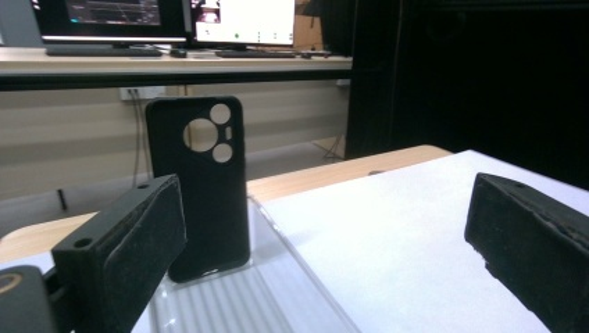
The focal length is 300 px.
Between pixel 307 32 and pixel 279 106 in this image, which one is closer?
pixel 279 106

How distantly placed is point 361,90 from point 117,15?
1.21 metres

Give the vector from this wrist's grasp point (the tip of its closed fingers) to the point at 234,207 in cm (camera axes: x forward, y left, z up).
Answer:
(16.8, 6.6, -3.1)

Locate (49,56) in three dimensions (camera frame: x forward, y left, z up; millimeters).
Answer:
(1196, 982, 442)

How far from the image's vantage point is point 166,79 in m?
0.96

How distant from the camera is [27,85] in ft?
2.54

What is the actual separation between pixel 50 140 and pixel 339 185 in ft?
4.00

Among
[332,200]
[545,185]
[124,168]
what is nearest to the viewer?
[332,200]

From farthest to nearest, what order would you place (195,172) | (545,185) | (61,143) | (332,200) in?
(61,143)
(545,185)
(332,200)
(195,172)

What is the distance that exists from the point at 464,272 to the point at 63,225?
47.6cm

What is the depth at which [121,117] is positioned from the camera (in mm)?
1251

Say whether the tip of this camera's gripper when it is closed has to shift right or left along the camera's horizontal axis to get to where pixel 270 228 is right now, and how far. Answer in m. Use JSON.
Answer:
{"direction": "left", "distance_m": 0.030}

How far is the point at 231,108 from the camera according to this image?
25.7 cm

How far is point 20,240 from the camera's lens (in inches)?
13.73

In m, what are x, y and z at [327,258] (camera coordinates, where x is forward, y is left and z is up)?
(0.323, -0.035, -0.099)

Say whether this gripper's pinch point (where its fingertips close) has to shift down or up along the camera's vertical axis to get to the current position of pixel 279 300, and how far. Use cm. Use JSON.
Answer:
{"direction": "down", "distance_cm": 11.0}

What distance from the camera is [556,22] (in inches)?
41.12

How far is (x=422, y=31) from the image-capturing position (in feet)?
4.81

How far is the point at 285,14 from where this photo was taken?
1850 millimetres

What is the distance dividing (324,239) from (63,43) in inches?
62.82

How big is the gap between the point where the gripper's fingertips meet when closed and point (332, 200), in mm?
325

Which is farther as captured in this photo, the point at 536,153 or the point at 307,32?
the point at 307,32

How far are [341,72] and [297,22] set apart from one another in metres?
0.88

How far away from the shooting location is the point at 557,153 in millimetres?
1088

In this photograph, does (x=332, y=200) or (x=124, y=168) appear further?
(x=124, y=168)

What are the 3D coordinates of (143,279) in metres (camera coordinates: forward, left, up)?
(0.072, 0.036, -0.027)

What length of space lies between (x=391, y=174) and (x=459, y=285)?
250 millimetres
